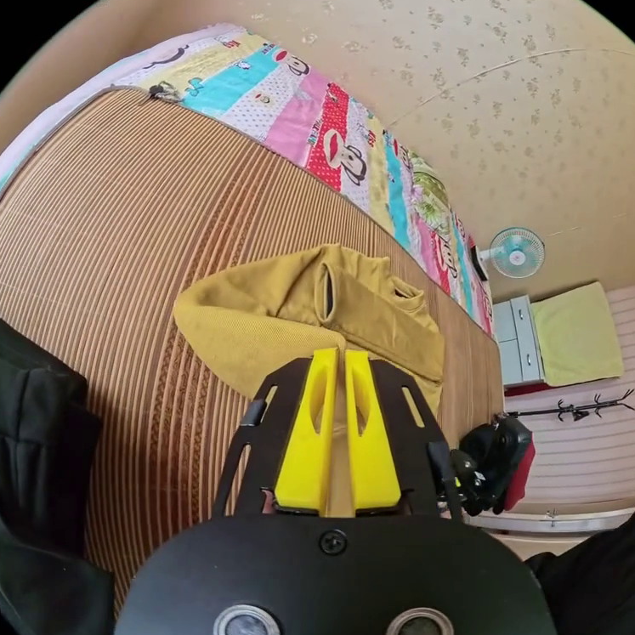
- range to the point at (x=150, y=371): 275mm
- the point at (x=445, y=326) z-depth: 928mm
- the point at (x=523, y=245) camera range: 1345mm
